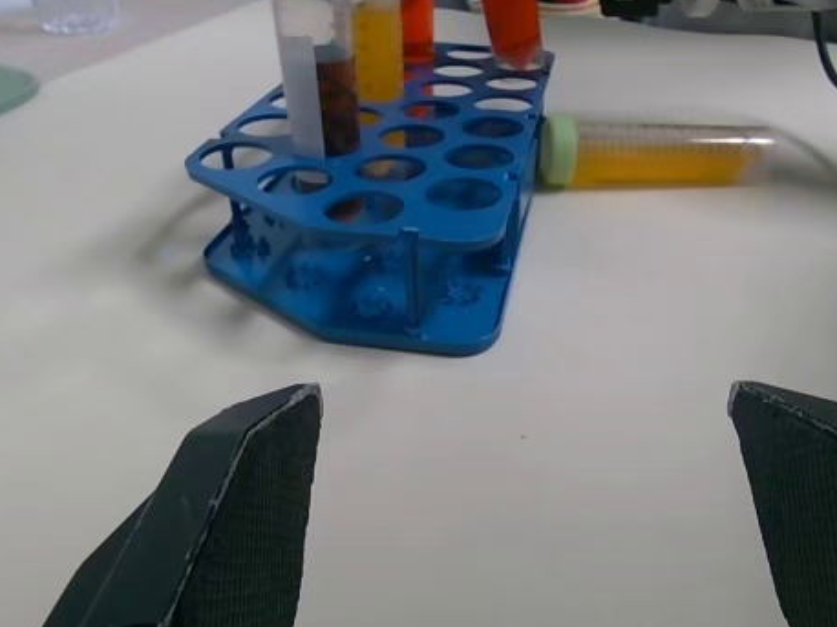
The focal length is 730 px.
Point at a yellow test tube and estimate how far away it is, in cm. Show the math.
Pixel: (585, 152)
Edge pixels: (657, 125), (657, 185)
Apparent span = 185 - 125 = 60 px
Actual span ~ 3.2 cm
Depth = focal length * actual span / apparent span = 730 * 3.2 / 60 = 38.9 cm
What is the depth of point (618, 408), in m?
0.242
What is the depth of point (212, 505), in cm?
6.7
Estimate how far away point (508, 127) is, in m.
0.329
